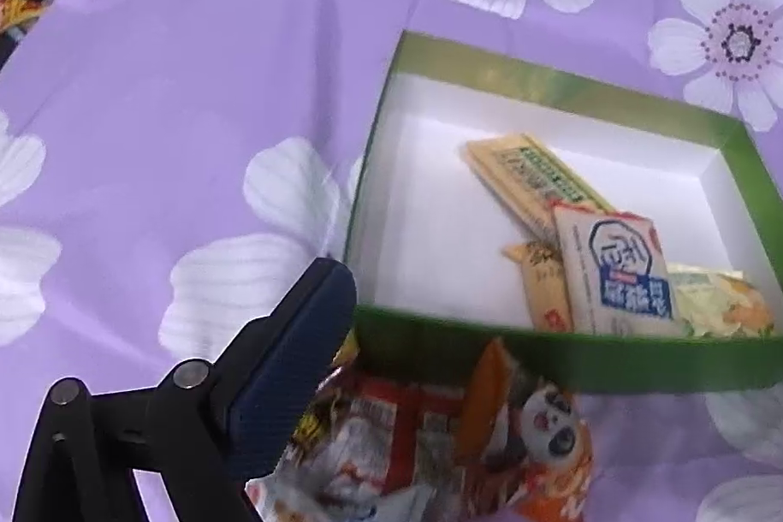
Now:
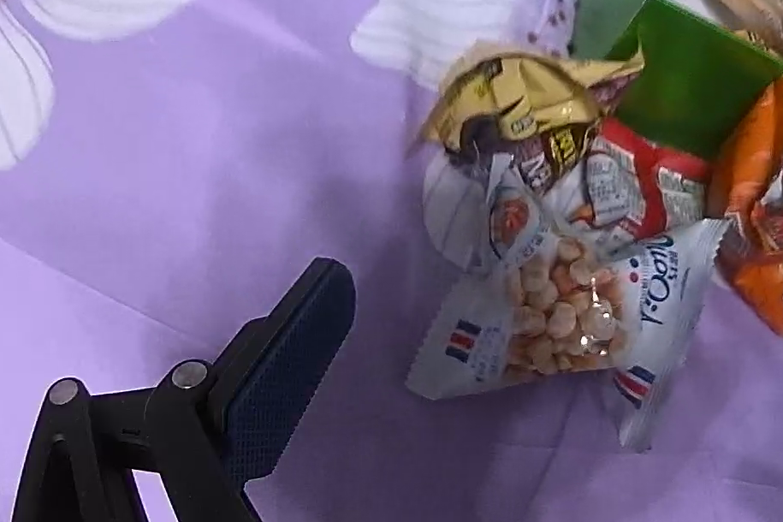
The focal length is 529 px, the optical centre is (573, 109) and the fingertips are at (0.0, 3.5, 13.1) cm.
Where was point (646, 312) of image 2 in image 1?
out of view
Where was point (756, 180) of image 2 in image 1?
[479, 438]
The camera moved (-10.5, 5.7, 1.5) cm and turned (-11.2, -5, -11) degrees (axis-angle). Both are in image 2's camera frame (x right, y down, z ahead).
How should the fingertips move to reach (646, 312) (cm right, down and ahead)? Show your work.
Same point in image 1: out of view, so can't triangulate
Depth by eye ≈ 13.1 cm
Right of the camera ≈ 1.9 cm
Down from the camera ≈ 5.4 cm
Offset = (right, down, depth) - fingertips = (1.9, 5.4, 13.1) - (0.0, 3.5, 13.1) = (1.9, 1.9, 0.0) cm
Is that point where the fingertips would close? no
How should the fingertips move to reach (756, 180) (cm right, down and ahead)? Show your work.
Same point in image 1: (479, 438)
Lens distortion: too large to triangulate
Depth by eye ≈ 17.8 cm
Right of the camera ≈ 6.5 cm
Down from the camera ≈ 2.5 cm
Offset = (right, down, depth) - fingertips = (6.5, 2.5, 17.8) - (0.0, 3.5, 13.1) = (6.5, -1.0, 4.7) cm
Is that point where the fingertips would close? no
